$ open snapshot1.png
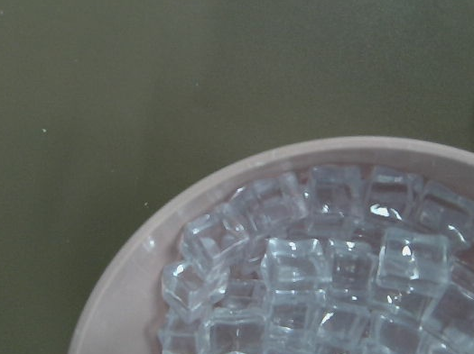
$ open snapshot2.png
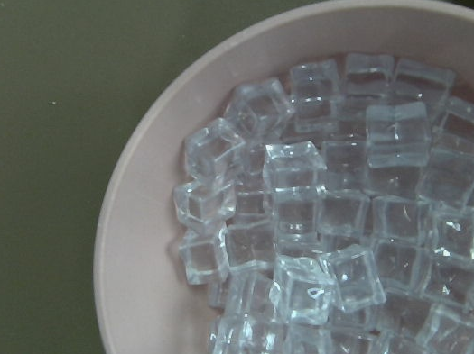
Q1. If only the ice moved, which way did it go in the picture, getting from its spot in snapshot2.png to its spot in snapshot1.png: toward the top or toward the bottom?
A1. toward the bottom

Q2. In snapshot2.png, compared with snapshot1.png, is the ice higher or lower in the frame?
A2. higher

